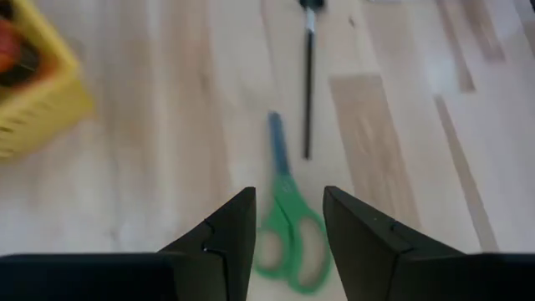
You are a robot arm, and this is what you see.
### how far up or down should you move the gripper, in its own frame, to line up on the green scissors at pixel (287, 242)? Answer in millimetres. Roughly is fine. Reply in plain English.
It's 64mm down.

### After going 40mm forward, am I still short of the green scissors at pixel (287, 242)? Answer yes or no.
Yes

